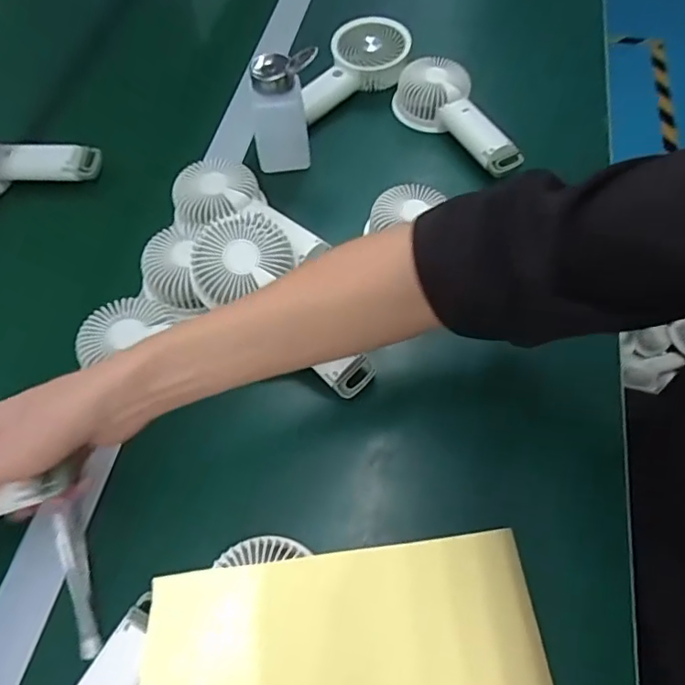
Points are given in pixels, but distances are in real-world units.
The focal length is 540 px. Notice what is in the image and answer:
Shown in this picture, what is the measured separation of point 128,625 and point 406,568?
0.197 meters

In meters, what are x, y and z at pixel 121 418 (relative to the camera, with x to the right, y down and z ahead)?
(-0.138, 0.048, 0.348)

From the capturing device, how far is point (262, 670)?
0.824ft

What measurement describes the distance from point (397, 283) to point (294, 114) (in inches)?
10.62

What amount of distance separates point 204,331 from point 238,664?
7.29 inches

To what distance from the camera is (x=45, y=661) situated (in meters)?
0.417

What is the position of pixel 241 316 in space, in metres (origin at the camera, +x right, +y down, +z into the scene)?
(-0.064, -0.017, 0.348)

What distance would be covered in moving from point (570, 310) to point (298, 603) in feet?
0.714

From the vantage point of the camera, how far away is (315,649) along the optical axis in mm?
261

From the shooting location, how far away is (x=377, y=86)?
639 millimetres

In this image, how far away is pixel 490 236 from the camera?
1.044 ft

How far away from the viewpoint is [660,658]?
0.302 metres

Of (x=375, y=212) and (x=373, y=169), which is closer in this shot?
(x=375, y=212)

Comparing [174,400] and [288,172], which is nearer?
[174,400]

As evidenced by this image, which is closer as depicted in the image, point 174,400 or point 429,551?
point 429,551

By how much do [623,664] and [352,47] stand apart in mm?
637

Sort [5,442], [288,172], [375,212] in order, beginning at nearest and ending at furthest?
[5,442] → [375,212] → [288,172]

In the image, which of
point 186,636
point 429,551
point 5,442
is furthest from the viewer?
point 5,442

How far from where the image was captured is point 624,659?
359mm

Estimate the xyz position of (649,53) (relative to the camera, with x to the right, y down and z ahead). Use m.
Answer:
(0.916, -0.863, 1.586)

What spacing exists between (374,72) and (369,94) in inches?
0.92

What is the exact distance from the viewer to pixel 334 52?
2.069 ft

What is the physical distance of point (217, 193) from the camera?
0.519 m
